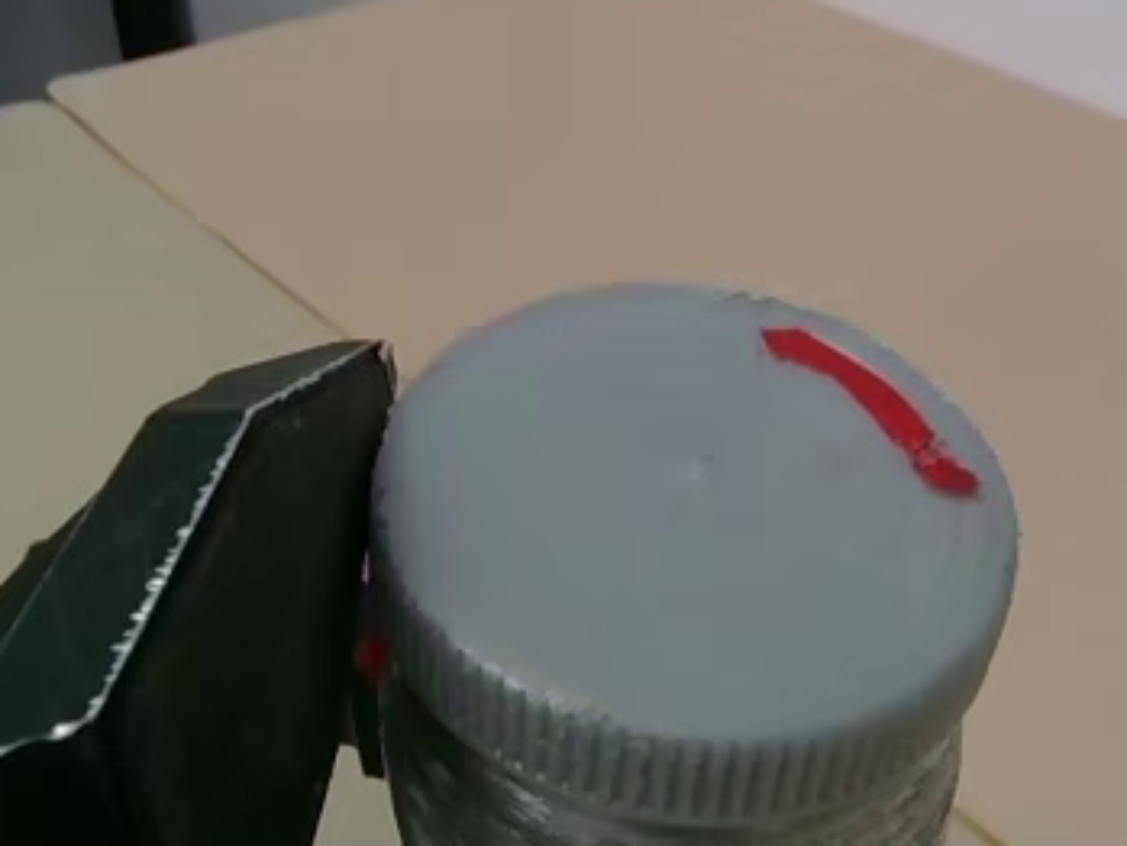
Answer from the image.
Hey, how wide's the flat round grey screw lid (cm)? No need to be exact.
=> 4 cm.
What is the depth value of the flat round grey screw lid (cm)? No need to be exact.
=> 8 cm.
